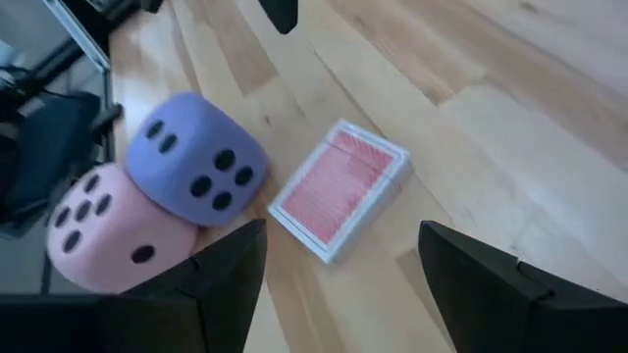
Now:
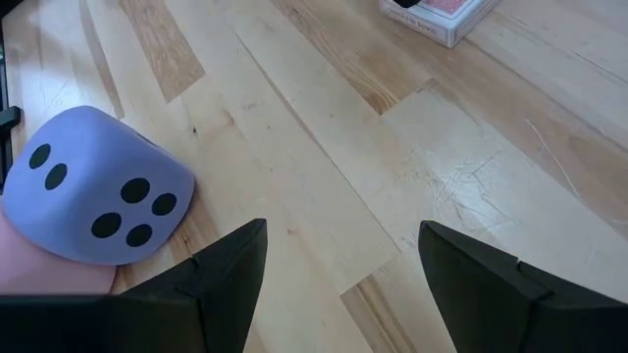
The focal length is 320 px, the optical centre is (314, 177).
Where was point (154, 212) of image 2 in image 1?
[236, 182]
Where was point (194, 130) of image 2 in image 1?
[267, 120]
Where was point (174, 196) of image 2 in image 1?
[251, 170]
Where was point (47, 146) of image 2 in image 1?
[161, 122]
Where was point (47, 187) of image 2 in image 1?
[161, 152]
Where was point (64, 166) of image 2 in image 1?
[174, 136]
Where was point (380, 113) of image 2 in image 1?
[437, 105]
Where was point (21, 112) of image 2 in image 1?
[122, 108]
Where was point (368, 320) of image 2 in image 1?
[421, 280]
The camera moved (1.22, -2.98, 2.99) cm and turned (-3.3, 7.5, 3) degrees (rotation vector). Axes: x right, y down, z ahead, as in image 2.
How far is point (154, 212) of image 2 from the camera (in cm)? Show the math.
Match in image 1: (236, 182)
Lens distortion: small
Corrected for the turn = (236, 182) rotated by (3.3, -7.5, -3) degrees = (190, 169)
Shift in y = 169 - 212 = -43 px
Pixels from centre = 169 - 177 = -8 px
Depth = (focal length * move down - pixels from centre * move ahead) / shift = (320 * (-2.98) - (-8) * 2.99) / (-43) = (-953.6 - (-23.92)) / (-43) = -929.68 / (-43) = 21.6 cm
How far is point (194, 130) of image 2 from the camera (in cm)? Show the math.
Match in image 1: (267, 120)
Lens distortion: small
Corrected for the turn = (267, 120) rotated by (3.3, -7.5, -3) degrees = (219, 103)
Shift in y = 103 - 130 = -27 px
Pixels from centre = 103 - 177 = -74 px
Depth = (focal length * move down - pixels from centre * move ahead) / shift = (320 * (-2.98) - (-74) * 2.99) / (-27) = (-953.6 - (-221.26)) / (-27) = -732.34 / (-27) = 27.1 cm
